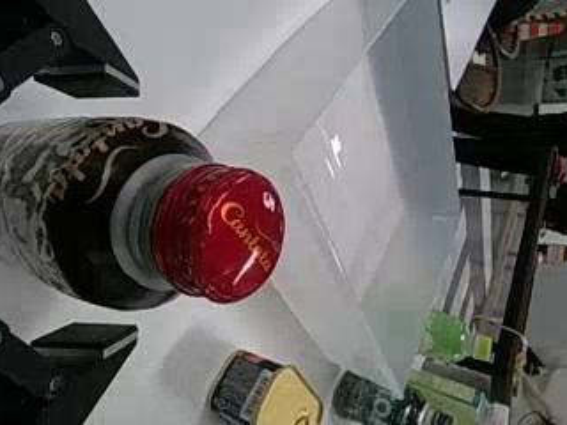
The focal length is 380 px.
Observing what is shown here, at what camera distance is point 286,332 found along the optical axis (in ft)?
1.214

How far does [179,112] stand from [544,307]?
1476 mm

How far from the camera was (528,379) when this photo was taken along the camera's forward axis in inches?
54.62

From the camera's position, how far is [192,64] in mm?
250

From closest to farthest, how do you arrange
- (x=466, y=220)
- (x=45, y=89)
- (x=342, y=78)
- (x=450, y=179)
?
(x=45, y=89), (x=342, y=78), (x=450, y=179), (x=466, y=220)

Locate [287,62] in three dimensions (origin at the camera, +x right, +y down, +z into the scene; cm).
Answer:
(0.4, -11.2, 28.5)

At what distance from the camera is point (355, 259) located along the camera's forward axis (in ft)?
1.524

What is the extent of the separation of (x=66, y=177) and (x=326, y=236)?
14.7cm

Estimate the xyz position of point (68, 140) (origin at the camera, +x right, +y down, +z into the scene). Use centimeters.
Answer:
(-6.2, -2.1, 11.5)

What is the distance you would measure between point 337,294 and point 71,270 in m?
0.198

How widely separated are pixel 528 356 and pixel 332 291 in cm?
162.1

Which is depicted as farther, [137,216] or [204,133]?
[204,133]

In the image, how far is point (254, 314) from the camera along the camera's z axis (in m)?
0.327

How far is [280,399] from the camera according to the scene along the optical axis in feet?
0.935

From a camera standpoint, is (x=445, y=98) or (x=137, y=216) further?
(x=445, y=98)

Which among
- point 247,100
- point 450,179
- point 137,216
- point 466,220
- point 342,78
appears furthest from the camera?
point 466,220

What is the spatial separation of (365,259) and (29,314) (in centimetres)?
37.6

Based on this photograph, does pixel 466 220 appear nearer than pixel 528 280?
No

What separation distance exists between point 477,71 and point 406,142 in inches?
48.34

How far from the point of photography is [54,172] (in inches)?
4.28

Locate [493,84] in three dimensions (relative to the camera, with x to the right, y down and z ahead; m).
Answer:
(0.838, -0.514, 1.461)

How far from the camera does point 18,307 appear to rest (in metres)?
0.187

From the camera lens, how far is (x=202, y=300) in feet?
0.915
